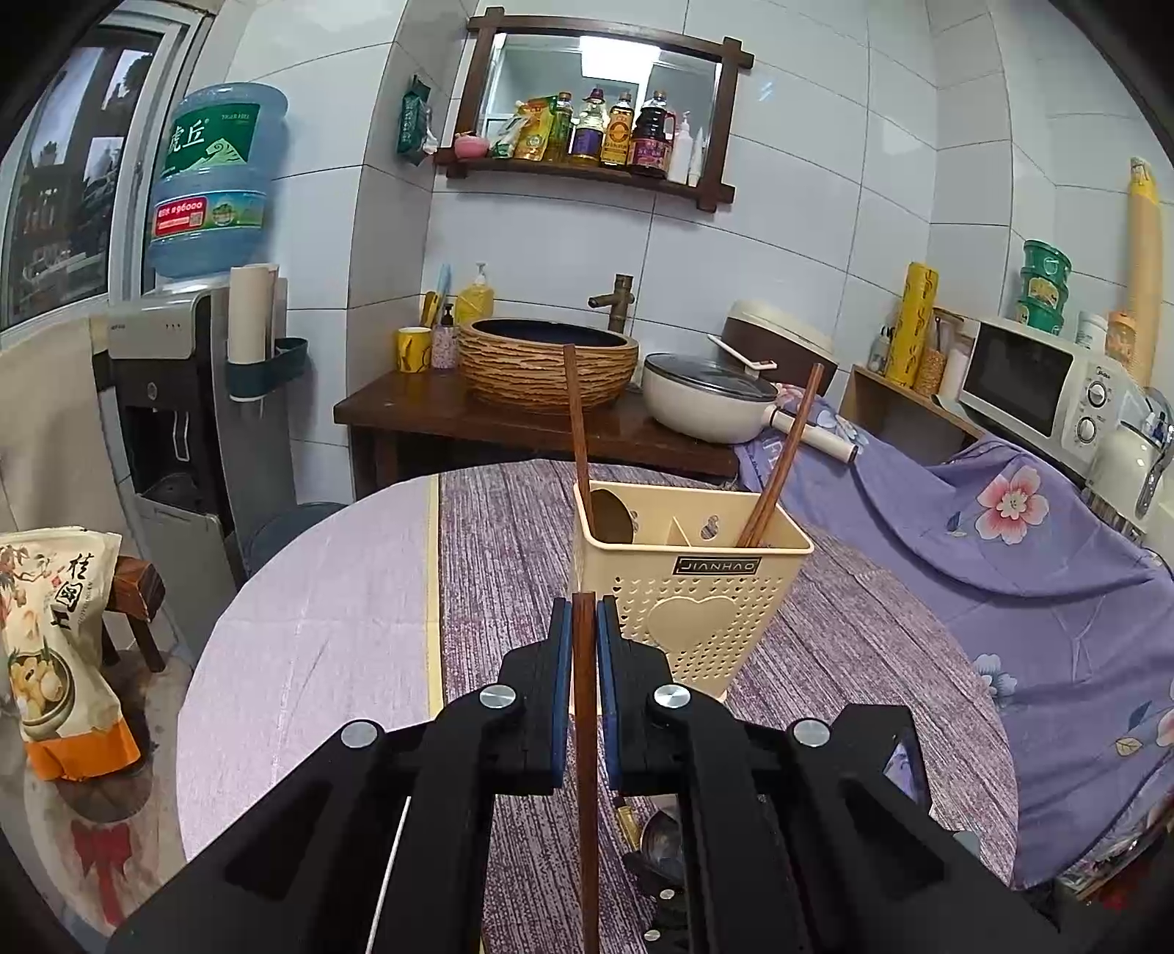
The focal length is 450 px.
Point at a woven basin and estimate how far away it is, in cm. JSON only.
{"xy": [511, 359], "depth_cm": 77.1}
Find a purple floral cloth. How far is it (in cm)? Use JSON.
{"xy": [935, 528], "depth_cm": 64.8}
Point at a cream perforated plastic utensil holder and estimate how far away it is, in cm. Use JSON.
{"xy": [690, 594], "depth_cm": 24.8}
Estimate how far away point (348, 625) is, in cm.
32.4
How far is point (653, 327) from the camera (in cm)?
114.5
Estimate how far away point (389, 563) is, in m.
0.403
